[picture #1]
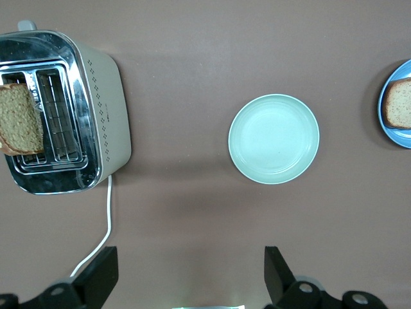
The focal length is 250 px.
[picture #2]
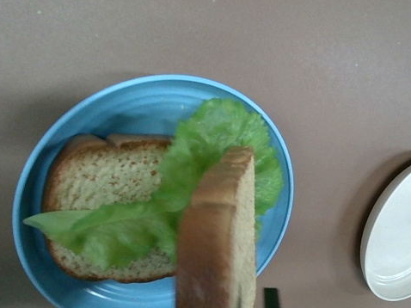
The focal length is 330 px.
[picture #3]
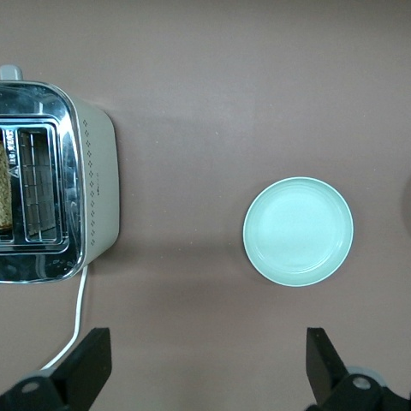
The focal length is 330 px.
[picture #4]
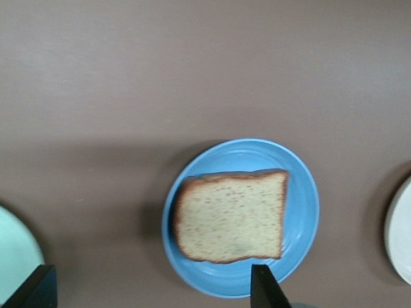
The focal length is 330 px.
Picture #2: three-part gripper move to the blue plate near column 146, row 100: left: 6 centimeters / up: 11 centimeters / forward: 6 centimeters
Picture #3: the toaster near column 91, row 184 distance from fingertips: 34 centimeters
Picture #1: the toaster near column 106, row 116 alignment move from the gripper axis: left: 17 centimeters / up: 11 centimeters
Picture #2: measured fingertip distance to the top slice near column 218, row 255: 8 centimeters
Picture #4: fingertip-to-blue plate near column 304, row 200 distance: 31 centimeters
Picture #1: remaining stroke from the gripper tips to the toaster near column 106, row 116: 28 centimeters
